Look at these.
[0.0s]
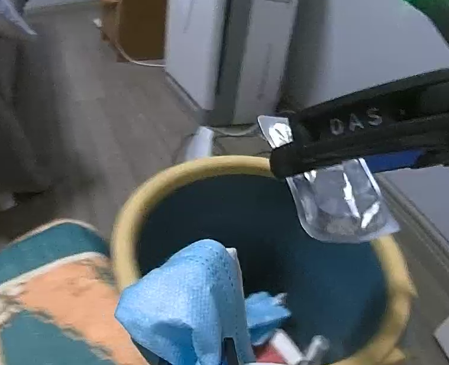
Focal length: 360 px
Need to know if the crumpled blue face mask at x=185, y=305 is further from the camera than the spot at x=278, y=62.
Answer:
No.
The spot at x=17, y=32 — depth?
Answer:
55.8 cm.
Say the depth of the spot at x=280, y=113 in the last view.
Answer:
111.6 cm.
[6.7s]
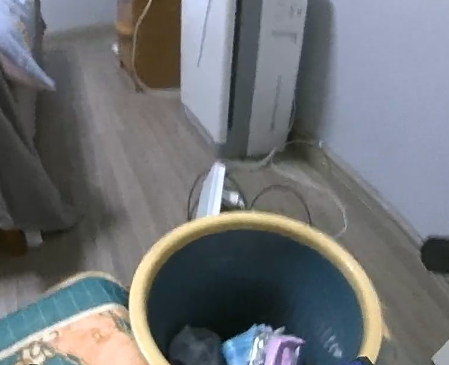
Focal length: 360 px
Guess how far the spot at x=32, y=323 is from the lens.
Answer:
31.1 cm.
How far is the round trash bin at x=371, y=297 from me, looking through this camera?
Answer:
35.4 cm.
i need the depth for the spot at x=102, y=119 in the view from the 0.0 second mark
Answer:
100.5 cm.
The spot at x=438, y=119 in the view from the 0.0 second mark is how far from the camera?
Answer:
10.1 cm.
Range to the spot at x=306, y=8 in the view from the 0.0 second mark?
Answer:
95.3 cm.
